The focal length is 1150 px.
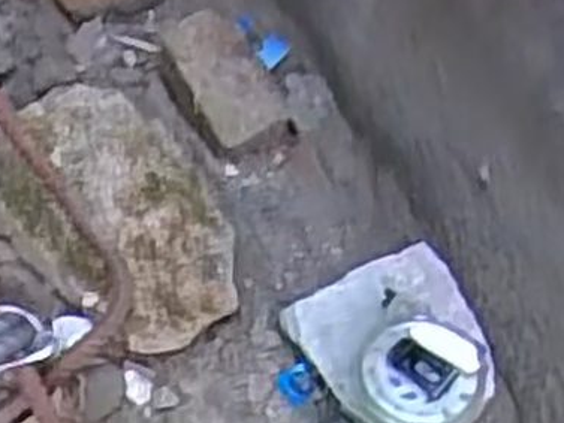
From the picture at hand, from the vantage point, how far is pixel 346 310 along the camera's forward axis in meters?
0.61

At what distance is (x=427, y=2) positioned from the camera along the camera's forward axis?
1.965 ft

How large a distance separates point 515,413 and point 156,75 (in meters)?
0.30

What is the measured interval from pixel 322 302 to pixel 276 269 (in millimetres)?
47

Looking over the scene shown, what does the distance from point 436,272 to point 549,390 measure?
8.5 centimetres

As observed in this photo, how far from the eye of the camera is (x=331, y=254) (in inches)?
25.67

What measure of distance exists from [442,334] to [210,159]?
187mm

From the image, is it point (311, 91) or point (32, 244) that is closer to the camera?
point (32, 244)

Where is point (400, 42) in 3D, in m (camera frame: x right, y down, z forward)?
(0.063, -0.091, 0.638)

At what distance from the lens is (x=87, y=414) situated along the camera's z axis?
0.60 meters

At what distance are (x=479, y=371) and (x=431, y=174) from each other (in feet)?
0.40

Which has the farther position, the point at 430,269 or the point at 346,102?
the point at 346,102

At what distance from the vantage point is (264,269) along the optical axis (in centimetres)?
65.2

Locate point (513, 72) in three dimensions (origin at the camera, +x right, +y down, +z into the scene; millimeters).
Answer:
(105, -63, 543)

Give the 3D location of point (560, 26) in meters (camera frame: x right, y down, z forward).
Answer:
(0.115, -0.077, 0.499)

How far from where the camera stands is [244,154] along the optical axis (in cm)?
67.8

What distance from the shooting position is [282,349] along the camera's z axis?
631mm

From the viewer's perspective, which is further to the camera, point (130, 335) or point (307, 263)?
point (307, 263)

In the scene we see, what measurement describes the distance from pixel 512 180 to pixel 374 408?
0.13m

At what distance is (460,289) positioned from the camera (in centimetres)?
61.4

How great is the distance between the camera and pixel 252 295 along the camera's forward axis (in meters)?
0.64
